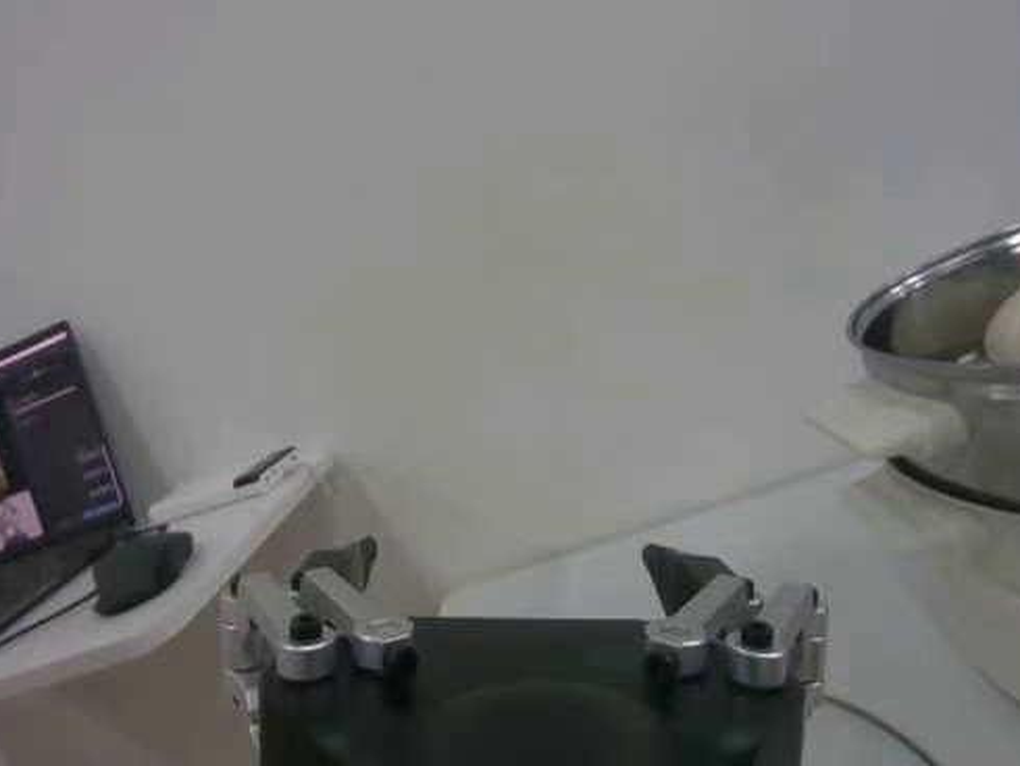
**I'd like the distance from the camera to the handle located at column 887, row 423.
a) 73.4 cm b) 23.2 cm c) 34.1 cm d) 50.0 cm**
c

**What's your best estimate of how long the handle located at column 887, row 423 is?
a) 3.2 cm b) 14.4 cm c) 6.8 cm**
c

